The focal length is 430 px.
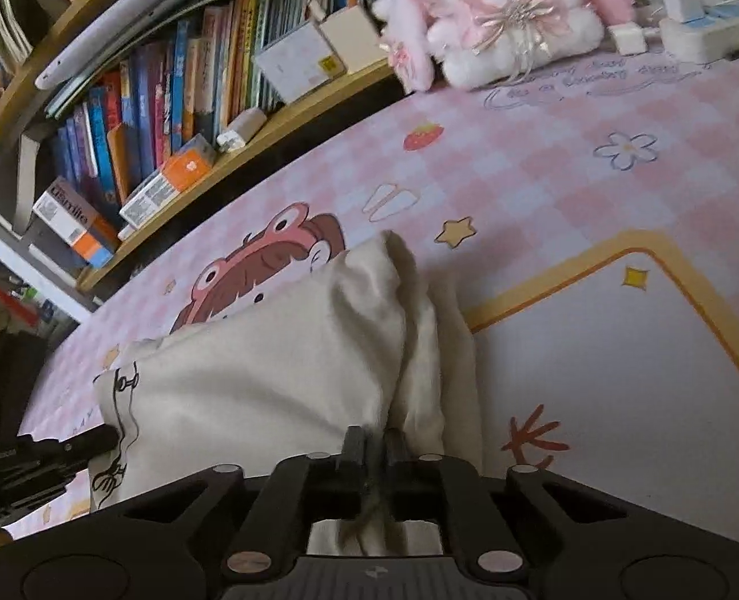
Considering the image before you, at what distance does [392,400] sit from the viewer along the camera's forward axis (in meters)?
0.141

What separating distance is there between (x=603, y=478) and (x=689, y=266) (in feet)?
0.346

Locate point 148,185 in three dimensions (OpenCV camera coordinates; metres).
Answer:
(-0.281, -0.151, 0.482)

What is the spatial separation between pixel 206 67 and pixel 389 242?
44.4 cm

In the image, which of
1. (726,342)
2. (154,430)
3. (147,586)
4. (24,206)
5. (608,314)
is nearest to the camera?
(147,586)

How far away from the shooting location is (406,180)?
0.309m

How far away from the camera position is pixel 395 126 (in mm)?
381

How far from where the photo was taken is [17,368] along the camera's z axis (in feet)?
1.865

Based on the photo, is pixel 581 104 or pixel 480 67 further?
pixel 480 67

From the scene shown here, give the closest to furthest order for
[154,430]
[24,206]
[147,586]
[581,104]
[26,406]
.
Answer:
[147,586] < [154,430] < [581,104] < [24,206] < [26,406]

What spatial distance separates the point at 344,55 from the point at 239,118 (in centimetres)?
14.4

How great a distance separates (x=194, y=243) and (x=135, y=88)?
0.761 feet

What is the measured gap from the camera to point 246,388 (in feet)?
0.565

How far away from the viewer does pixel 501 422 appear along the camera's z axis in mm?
163

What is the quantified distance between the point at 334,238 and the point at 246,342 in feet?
0.482

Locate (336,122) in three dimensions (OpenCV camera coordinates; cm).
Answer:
(-3.8, -20.6, 46.3)

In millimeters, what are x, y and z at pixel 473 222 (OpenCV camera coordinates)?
(61, -47, 245)

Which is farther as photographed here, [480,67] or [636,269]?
[480,67]

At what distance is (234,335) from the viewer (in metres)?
0.185

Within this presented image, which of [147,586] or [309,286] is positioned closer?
[147,586]

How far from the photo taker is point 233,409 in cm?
17.1

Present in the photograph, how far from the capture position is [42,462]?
20.3 centimetres

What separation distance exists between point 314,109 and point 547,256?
1.104 ft
